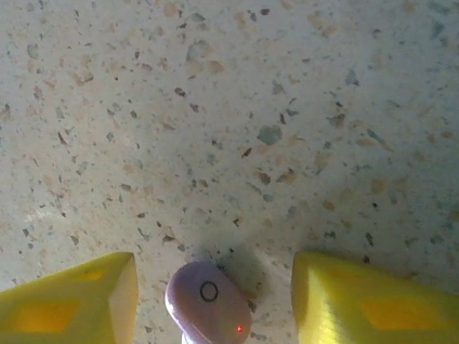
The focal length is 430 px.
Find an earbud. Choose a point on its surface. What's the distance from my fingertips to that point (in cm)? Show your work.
Where the fingertips would meet: pixel (213, 273), depth ~ 9.3 cm
Earbud: pixel (204, 301), depth ~ 9.4 cm
Ahead = object depth - fingertip depth = 9.4 - 9.3 = 0.1 cm
Right of the fingertips ~ -0.2 cm
Down from the fingertips ~ 0.7 cm
Distance = sqrt(ahead**2 + right**2 + down**2) = sqrt(0.1**2 + (-0.2)**2 + 0.7**2) = 0.7 cm
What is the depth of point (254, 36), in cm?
8.6
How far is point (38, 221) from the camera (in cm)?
12.7
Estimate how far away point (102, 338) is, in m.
0.067
